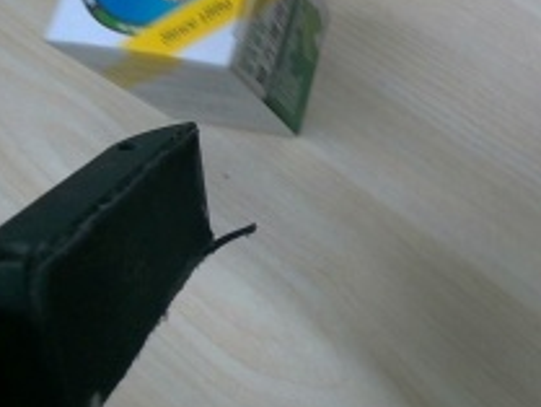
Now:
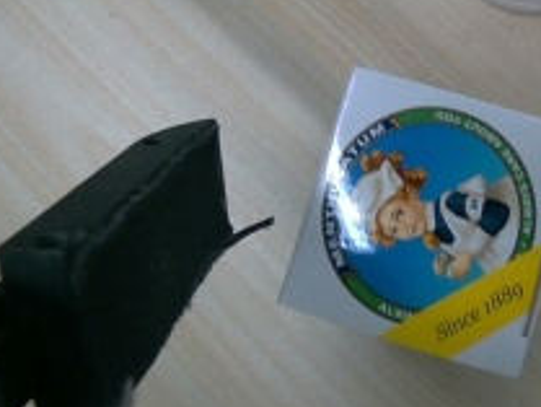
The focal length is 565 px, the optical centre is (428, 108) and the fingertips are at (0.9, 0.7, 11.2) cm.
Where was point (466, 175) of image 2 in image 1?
out of view
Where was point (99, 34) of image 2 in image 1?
out of view
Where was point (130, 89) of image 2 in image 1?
[7, 17]
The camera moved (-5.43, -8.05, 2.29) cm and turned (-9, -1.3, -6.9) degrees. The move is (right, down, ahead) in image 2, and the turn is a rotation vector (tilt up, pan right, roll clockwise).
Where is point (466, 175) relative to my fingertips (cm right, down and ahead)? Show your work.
Match in image 1: out of view, so can't triangulate
Depth: about 10.2 cm
Right of the camera = (x - centre x) * depth / focal length = (466 - 428) * 10.2 / 565 = 0.7 cm
Down from the camera = (y - centre y) * depth / focal length = (175 - 108) * 10.2 / 565 = 1.2 cm
From the fingertips = (right, down, depth) - fingertips = (0.7, 1.2, 10.2) - (0.9, 0.7, 11.2) = (-0.2, 0.5, -1.0) cm
If I closed now, would that point be between the fingertips? yes
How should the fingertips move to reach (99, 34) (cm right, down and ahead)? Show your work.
Match in image 1: out of view, so can't triangulate
Depth: about 17.7 cm
Right of the camera = (x - centre x) * depth / focal length = (99 - 428) * 17.7 / 565 = -10.3 cm
Down from the camera = (y - centre y) * depth / focal length = (34 - 108) * 17.7 / 565 = -2.3 cm
From the fingertips = (right, down, depth) - fingertips = (-10.3, -2.3, 17.7) - (0.9, 0.7, 11.2) = (-11.2, -3.0, 6.5) cm
If I closed now, would that point be between the fingertips? no
